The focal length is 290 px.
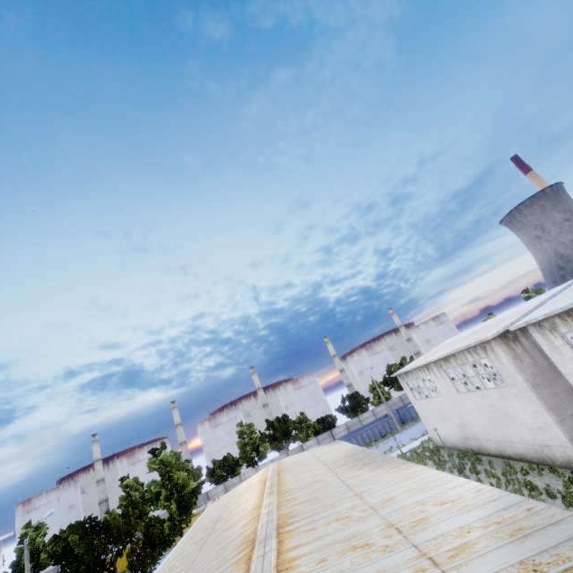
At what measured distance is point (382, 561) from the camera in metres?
6.25

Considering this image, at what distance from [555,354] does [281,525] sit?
1554 centimetres

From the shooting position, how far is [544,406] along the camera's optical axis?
54.8ft

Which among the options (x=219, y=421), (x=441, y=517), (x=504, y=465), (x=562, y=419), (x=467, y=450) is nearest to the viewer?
(x=441, y=517)

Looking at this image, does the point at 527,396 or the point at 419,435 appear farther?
the point at 419,435

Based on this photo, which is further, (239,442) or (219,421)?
(219,421)

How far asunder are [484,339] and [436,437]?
16601 mm

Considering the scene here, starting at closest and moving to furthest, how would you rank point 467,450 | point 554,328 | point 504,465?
1. point 554,328
2. point 504,465
3. point 467,450

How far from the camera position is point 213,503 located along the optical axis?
25.0 metres

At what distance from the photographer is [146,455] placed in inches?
2999

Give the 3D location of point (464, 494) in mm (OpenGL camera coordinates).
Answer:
(4986, -5839, -8112)

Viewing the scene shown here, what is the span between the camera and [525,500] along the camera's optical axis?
684 centimetres

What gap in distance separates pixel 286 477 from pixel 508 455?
631 inches

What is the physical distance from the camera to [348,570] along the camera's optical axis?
632 cm

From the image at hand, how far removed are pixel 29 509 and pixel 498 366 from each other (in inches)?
4104

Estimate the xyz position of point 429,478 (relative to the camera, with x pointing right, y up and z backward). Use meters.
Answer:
(5.04, -6.78, -10.22)

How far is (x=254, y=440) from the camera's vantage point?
5355 cm

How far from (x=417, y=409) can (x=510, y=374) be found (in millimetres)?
15488

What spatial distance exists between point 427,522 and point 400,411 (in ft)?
154

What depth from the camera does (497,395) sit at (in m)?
19.6

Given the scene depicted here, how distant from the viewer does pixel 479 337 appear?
20.0 m

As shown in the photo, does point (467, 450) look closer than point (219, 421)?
Yes

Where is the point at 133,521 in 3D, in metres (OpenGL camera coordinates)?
(-10.59, -16.23, -19.95)
